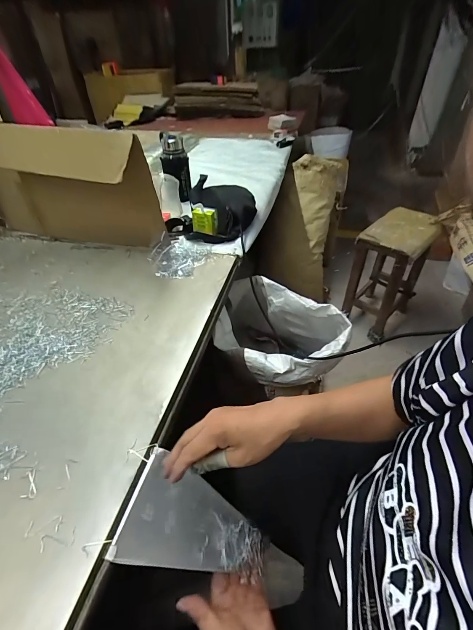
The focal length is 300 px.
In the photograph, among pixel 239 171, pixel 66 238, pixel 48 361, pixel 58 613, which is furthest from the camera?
pixel 239 171

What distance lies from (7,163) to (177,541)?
794 mm

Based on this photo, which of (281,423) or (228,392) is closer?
(281,423)

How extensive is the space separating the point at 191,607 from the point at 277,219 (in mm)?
1585

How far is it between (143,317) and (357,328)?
4.237ft

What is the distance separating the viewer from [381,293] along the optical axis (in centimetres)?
184.7

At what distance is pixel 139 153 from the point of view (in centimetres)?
55.3

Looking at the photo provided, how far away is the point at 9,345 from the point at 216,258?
1.433 ft

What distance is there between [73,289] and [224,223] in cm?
39.4

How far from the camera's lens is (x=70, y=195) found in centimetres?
65.6

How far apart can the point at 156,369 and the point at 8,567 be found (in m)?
0.265

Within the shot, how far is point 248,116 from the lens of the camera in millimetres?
2368

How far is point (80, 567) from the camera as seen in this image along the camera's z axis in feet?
0.986

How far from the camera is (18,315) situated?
0.589 metres

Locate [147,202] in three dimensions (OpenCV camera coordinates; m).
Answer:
(-0.197, -0.252, 0.672)

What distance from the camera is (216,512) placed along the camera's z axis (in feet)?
1.319

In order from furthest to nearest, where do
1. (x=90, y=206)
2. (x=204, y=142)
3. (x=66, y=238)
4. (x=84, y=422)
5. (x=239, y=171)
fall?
(x=204, y=142) → (x=239, y=171) → (x=66, y=238) → (x=90, y=206) → (x=84, y=422)

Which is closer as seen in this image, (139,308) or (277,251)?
(139,308)

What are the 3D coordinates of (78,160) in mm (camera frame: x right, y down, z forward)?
(-303, -296, 577)

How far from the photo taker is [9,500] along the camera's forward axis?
0.347 m

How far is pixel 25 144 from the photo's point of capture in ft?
2.012

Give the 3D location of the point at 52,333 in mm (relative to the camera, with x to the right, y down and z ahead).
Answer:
(-331, 33, 544)
